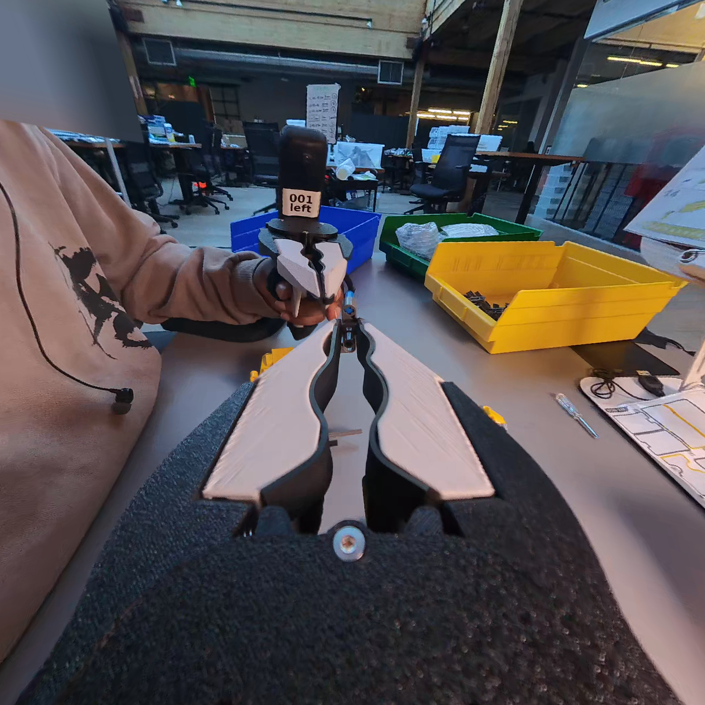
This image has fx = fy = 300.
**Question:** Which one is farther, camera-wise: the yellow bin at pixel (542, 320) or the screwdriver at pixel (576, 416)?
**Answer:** The yellow bin.

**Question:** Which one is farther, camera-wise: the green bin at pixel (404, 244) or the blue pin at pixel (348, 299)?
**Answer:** The green bin.

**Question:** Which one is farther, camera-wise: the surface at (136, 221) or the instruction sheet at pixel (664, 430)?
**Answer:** The surface at (136, 221).

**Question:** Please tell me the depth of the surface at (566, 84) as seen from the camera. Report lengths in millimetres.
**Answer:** 4845 millimetres.

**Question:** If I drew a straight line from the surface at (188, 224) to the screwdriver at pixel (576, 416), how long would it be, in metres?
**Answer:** 4.345 metres.

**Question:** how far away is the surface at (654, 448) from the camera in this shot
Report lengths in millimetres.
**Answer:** 285 millimetres.

